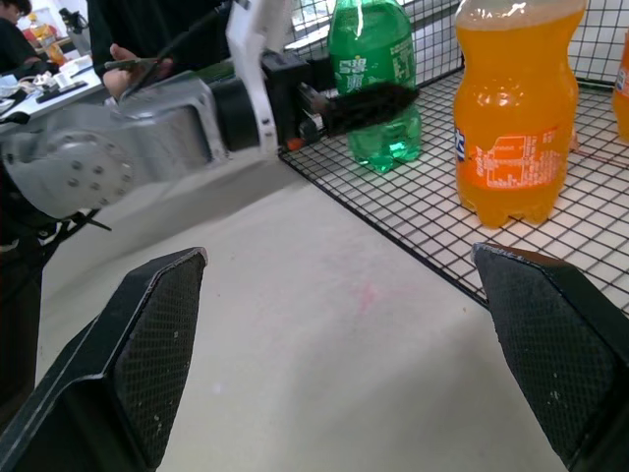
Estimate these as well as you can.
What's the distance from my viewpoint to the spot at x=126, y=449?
61 mm.

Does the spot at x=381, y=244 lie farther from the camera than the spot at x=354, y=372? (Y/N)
Y.

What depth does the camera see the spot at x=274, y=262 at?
267 mm.

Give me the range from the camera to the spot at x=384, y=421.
163 mm.

